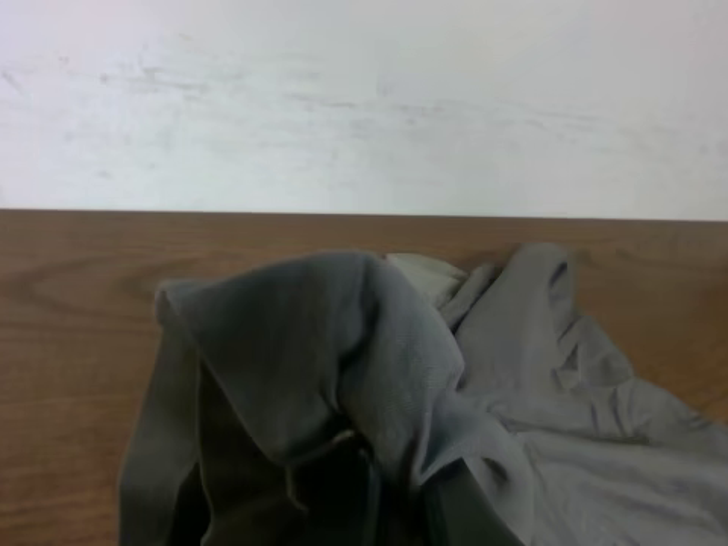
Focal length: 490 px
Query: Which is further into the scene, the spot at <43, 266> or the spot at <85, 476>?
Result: the spot at <43, 266>
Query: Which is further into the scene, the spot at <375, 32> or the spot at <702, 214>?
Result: the spot at <702, 214>
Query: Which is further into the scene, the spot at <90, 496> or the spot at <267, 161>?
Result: the spot at <267, 161>
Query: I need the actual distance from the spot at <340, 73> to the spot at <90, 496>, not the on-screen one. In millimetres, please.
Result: 387 mm
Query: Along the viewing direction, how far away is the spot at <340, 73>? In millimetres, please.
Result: 458 mm
